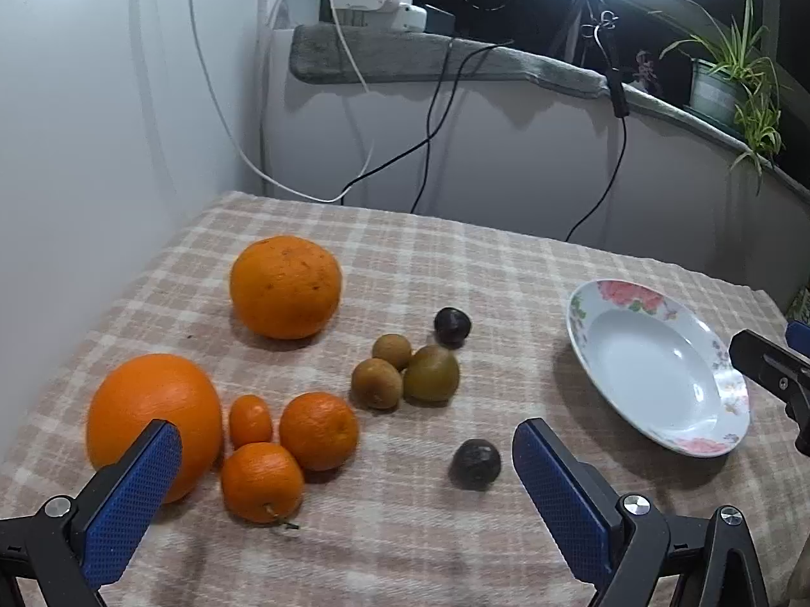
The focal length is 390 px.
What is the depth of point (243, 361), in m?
0.24
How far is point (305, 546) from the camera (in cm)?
15.1
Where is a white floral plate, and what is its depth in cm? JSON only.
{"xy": [660, 366], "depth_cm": 23.5}
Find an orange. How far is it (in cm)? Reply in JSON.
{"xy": [286, 283], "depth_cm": 22.9}
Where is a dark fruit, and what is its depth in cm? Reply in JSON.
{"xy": [475, 467], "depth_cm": 17.1}
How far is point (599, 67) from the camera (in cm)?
38.4
